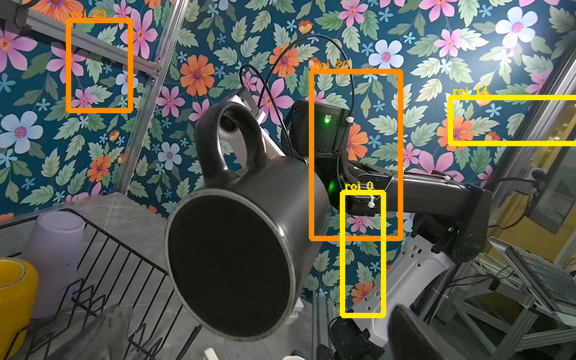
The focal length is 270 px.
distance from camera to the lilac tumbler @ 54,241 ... 13.6 inches
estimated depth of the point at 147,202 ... 34.9 inches
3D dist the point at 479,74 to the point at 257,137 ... 30.6 inches
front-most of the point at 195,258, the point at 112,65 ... the point at 195,258
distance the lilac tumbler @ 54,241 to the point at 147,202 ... 22.2 inches
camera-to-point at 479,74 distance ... 28.8 inches
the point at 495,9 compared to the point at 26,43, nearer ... the point at 26,43
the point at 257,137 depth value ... 7.5 inches
